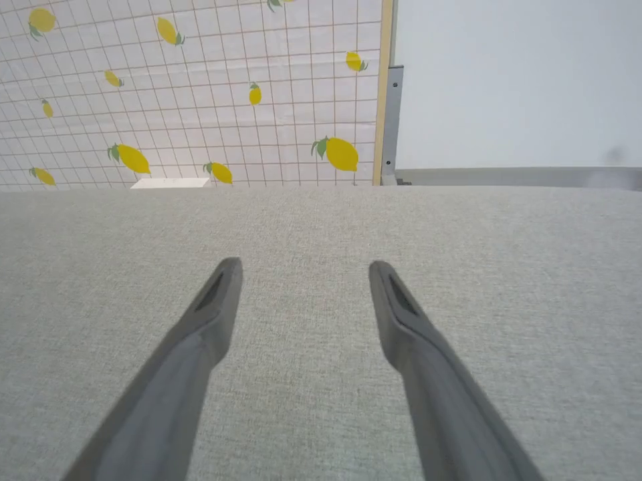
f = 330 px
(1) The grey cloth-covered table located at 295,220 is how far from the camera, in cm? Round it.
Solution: It's 30 cm away.
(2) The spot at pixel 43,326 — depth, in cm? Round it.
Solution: 20 cm.
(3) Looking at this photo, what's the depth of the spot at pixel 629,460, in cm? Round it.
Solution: About 14 cm from the camera.
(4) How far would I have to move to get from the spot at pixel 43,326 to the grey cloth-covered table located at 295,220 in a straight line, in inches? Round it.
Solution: My estimate is 8 in.
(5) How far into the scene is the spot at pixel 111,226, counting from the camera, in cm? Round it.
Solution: Depth: 31 cm.
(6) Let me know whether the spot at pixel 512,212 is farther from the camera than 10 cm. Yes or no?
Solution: yes
